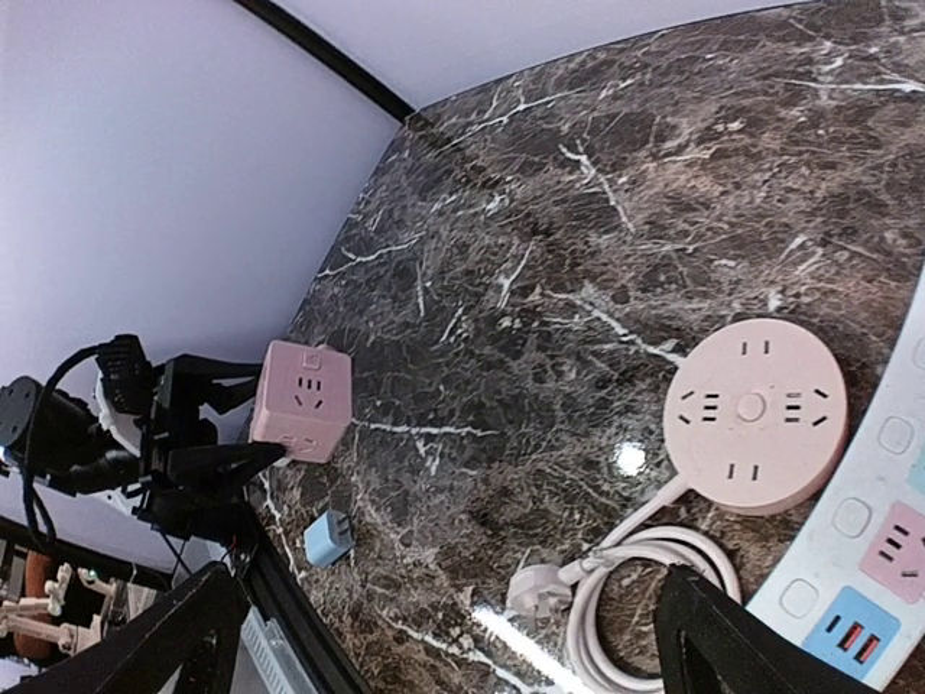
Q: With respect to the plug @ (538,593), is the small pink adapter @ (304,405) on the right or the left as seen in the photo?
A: left
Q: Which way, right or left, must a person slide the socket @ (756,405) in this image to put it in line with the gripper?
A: left
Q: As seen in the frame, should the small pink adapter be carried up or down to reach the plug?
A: down
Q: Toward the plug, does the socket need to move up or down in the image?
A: down
